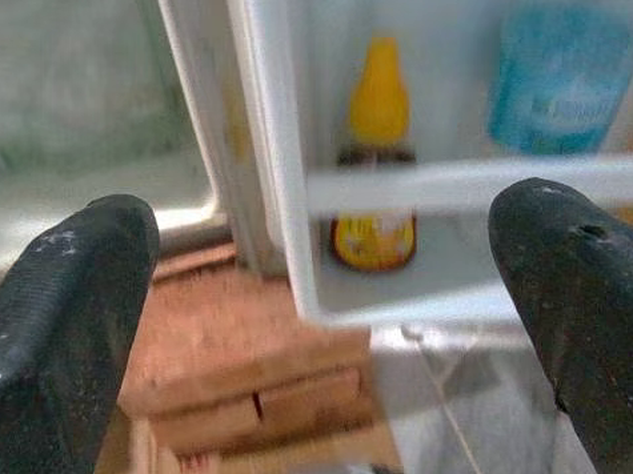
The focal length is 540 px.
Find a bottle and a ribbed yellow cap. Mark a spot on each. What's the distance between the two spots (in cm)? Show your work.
Bottle: pixel (577, 29), depth ≈ 22.7 cm
Ribbed yellow cap: pixel (380, 107), depth ≈ 25.9 cm
Difference across the image ≈ 8.3 cm
Depth difference = 25.9 - 22.7 = 3.2 cm
Straight-line distance = √(difference across the image² + depth difference²) = √(8.3² + 3.2²) = 8.9 cm
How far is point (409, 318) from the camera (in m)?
0.311
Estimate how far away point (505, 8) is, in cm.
24.9
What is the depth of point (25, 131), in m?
0.454
